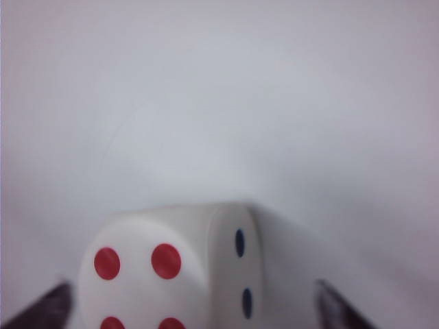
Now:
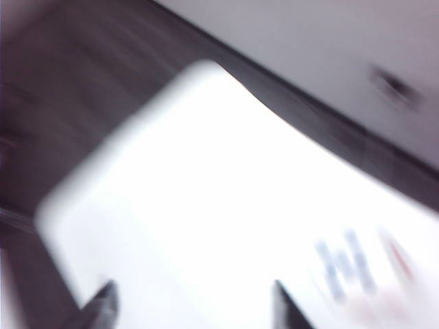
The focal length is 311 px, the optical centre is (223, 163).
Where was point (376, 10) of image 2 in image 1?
out of view
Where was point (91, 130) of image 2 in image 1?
out of view
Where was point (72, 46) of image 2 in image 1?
out of view
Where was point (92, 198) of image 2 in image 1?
out of view
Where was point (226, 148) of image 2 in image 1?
out of view
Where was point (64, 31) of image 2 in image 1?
out of view
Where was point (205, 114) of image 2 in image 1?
out of view
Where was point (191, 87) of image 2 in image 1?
out of view
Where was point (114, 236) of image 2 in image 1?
out of view
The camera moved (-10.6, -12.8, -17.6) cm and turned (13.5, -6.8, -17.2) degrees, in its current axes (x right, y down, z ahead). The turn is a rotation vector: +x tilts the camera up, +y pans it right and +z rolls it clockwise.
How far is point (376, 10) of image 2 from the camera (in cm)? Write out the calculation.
In image 1: out of view, so can't triangulate
Depth by eye ≈ 69.0 cm
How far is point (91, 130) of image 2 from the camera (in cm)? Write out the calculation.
In image 1: out of view, so can't triangulate
Depth by eye ≈ 152.6 cm
